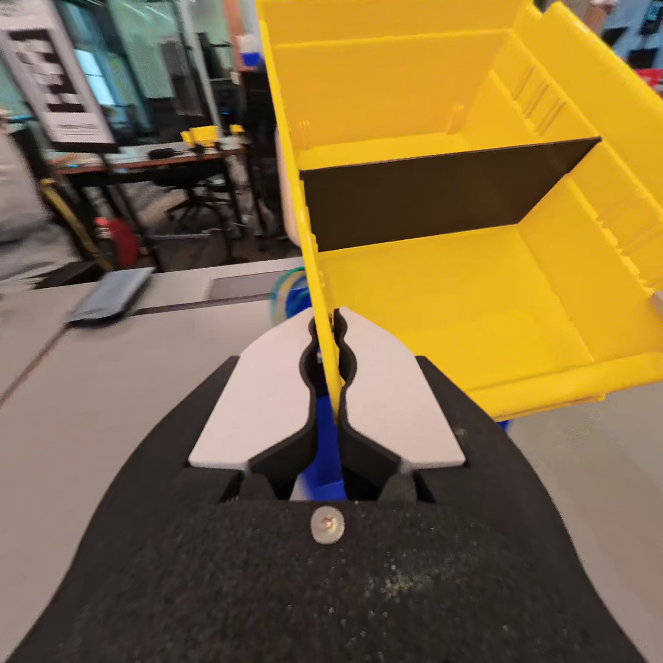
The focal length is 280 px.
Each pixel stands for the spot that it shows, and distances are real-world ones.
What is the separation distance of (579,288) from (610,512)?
0.838 feet

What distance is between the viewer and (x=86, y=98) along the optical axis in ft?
2.30

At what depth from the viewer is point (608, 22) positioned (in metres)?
3.98

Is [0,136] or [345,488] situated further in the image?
[0,136]

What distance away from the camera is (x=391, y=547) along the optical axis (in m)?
0.05

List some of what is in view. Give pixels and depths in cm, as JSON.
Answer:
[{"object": "tilted yellow bin", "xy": [448, 323], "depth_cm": 21.3}]

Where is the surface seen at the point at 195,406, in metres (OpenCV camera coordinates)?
(-0.037, 0.021, 0.076)

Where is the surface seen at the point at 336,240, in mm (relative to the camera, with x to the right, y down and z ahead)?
(4, -71, 217)

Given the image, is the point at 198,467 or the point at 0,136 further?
the point at 0,136

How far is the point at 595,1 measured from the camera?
12.020ft

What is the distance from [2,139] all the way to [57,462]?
1022mm

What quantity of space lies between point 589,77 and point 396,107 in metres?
0.14

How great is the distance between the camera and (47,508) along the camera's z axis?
0.33 m

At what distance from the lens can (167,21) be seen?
14.086 ft

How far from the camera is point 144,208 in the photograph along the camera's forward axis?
3.32 m

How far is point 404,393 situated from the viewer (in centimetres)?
8.0

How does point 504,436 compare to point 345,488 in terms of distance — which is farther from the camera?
point 345,488

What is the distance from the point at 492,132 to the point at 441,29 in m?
0.09
